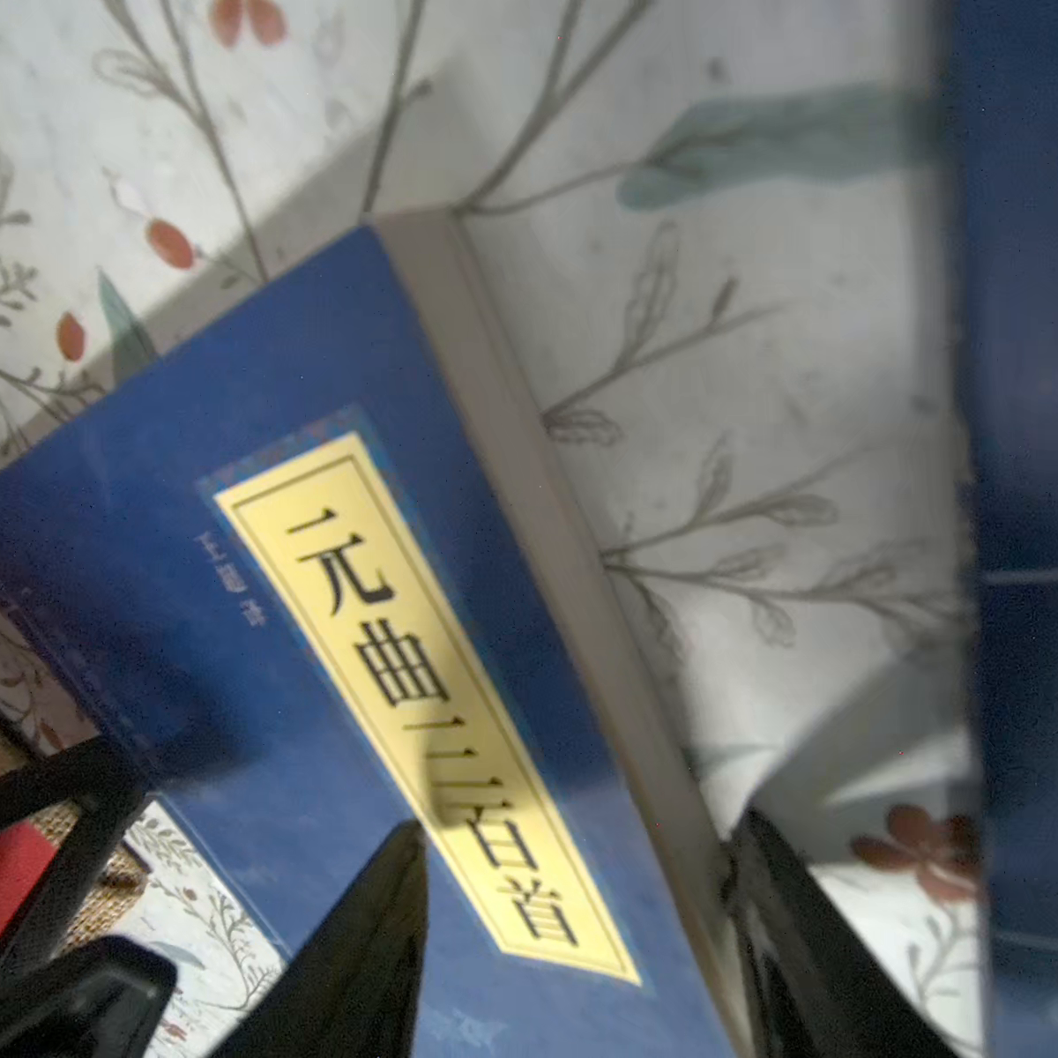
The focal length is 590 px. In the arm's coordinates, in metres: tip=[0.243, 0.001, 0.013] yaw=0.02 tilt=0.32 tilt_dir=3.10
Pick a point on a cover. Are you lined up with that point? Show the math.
Cover: at (228, 597)
Going straight down, the gripper lands at: (594, 858)
Gap right in the image ≈ -0.056 m
Gap up in the image ≈ 0.038 m
Image right, in the arm's axes = (cos(yaw), sin(yaw)) = (cos(0.02), sin(0.02)) = (1.000, 0.020)
Image up, in the arm's axes = (-sin(yaw), cos(yaw)) = (-0.020, 1.000)
Move = gap right * image right + gap up * image up = -0.056 * (1.000, 0.020) + 0.038 * (-0.020, 1.000) = (-0.057, 0.037) m
Target = tip + move = (0.243, 0.001) + (-0.057, 0.037) = (0.186, 0.038) m
Length of the move = sqrt((-0.057)^2 + 0.037^2) = 0.068 m
Lined up (within 0.02 m)? 0.068 >= 0.02, so no
